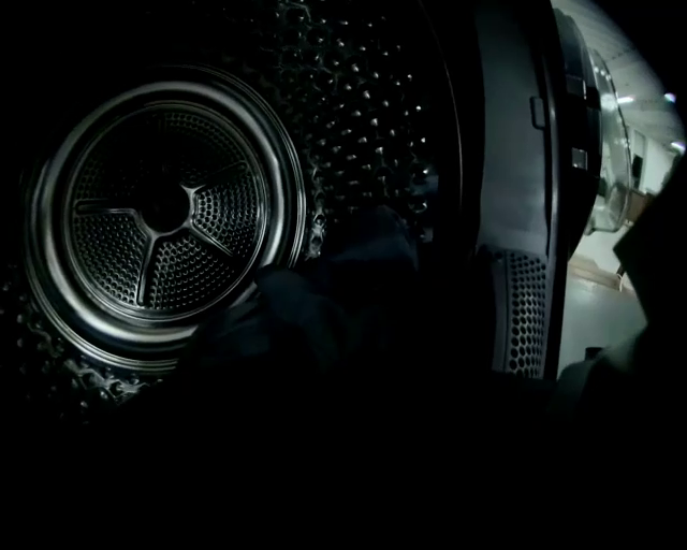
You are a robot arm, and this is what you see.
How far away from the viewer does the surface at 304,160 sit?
About 32.0 cm from the camera.
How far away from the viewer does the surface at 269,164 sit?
About 29.7 cm from the camera.
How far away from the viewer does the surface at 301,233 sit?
About 38.4 cm from the camera.
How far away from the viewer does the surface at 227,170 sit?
About 24.9 cm from the camera.
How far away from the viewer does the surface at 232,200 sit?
About 27.4 cm from the camera.
